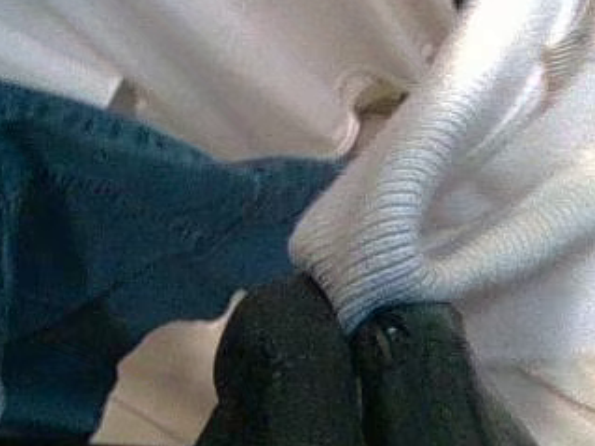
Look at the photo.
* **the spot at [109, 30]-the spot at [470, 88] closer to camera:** The spot at [470, 88]
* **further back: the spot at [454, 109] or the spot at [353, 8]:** The spot at [353, 8]
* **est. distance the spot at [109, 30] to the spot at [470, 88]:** 0.544 m
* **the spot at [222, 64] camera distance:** 0.648 m
